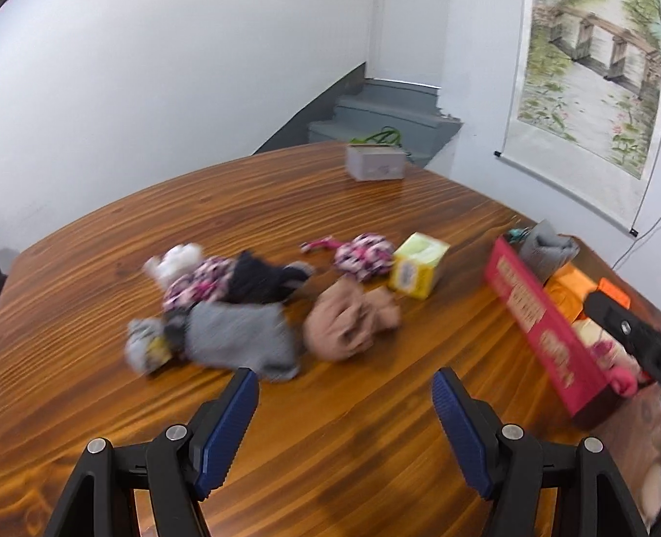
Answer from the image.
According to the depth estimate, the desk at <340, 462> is 6.9 in from the camera.
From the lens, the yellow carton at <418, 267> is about 11.5 in away.
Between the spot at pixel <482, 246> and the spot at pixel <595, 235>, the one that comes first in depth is the spot at pixel <482, 246>.
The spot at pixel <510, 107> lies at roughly 42.9 in from the camera.
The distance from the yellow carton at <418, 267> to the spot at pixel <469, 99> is 58.2 in.
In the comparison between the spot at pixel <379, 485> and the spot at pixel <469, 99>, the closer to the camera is the spot at pixel <379, 485>.
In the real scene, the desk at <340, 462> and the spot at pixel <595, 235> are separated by 54.3 in, point to point.
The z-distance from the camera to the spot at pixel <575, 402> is 7.1 in.
